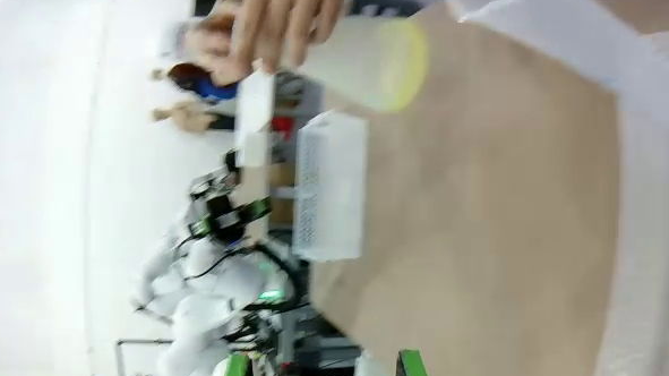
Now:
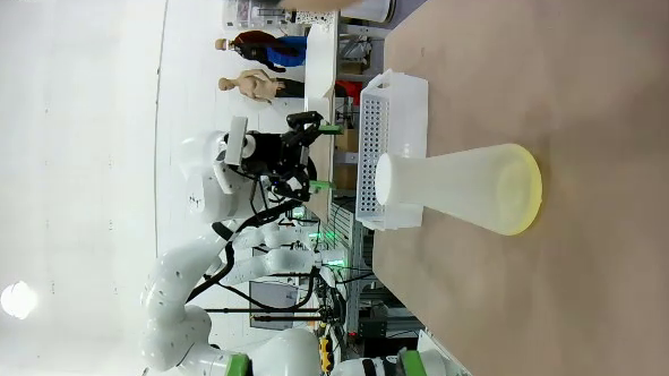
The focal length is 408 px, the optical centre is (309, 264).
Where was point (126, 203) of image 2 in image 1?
[57, 233]
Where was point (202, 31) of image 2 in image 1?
[137, 62]
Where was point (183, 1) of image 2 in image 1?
[121, 30]
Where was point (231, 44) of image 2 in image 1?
[166, 76]
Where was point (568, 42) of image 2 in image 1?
[503, 88]
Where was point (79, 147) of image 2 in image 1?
[13, 174]
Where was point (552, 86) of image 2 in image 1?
[487, 128]
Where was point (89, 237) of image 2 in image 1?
[20, 267]
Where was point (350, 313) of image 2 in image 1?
[284, 343]
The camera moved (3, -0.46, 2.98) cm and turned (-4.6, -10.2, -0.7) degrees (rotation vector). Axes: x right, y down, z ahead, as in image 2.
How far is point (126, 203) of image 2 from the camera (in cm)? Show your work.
Same point in image 1: (57, 233)
Lens distortion: too large to triangulate
Depth by eye: about 445.9 cm
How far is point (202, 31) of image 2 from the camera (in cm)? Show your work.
Same point in image 1: (137, 62)
Lens distortion: too large to triangulate
Depth by eye: about 417.1 cm
